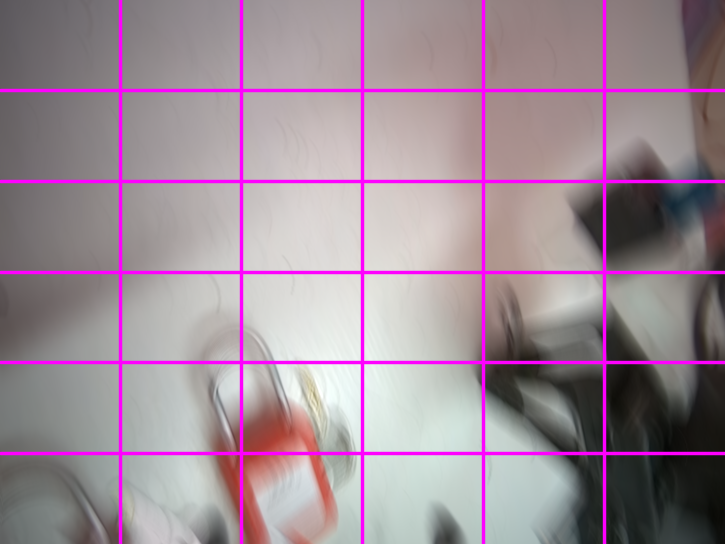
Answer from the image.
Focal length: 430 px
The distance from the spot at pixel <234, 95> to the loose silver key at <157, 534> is 169 mm.
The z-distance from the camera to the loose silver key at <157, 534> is 157 mm.
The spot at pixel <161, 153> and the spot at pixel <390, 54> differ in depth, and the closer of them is the spot at pixel <161, 153>.
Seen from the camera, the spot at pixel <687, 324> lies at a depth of 190 mm.
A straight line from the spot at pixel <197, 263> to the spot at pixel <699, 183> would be 196 mm long.
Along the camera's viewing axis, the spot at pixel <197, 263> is 168 mm out.
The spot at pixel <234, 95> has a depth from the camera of 179 mm.
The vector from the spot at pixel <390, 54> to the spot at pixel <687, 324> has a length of 181 mm.
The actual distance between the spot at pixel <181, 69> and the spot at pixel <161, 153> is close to 32 mm.
